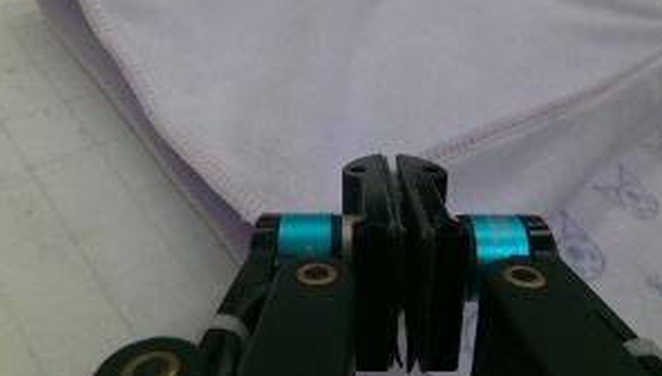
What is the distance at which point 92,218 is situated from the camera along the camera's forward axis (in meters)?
0.142

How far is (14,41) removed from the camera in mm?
182

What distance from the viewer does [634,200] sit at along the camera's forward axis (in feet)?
0.640

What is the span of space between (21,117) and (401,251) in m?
0.140

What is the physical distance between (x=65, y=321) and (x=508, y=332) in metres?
0.107

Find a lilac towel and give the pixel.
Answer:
[405, 30]

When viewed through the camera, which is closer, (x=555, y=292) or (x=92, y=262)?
(x=555, y=292)

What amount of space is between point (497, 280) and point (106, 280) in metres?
0.104

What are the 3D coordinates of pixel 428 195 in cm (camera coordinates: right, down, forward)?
(1.8, 0.1, 8.9)

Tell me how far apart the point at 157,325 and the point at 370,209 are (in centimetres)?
7.3

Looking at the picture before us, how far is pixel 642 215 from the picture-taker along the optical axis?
7.47 inches

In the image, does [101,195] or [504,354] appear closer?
[504,354]

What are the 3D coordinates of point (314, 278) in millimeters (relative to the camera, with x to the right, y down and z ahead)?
(-2, 13, 72)

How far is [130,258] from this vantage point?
13.7cm

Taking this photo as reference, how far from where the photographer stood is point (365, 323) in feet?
0.267

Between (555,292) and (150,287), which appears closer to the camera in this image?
(555,292)

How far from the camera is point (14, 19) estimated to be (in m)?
0.190

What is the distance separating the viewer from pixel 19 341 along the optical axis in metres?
0.117
